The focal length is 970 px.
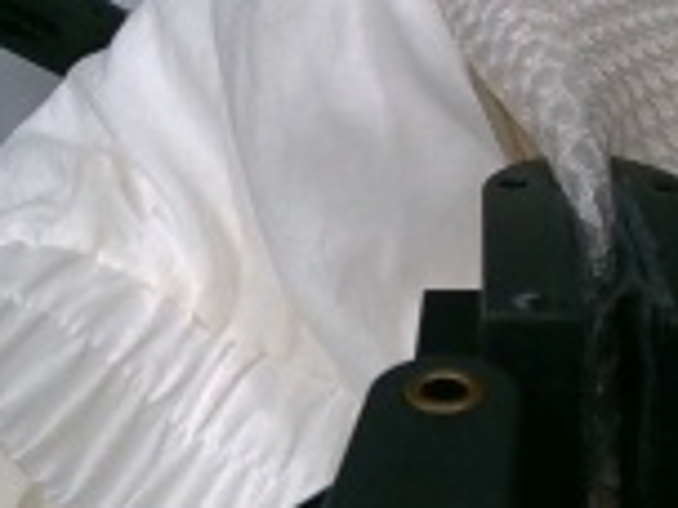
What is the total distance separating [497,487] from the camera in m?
0.06

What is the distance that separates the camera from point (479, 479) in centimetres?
6.2

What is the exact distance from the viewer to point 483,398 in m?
0.07

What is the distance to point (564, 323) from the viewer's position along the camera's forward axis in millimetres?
74
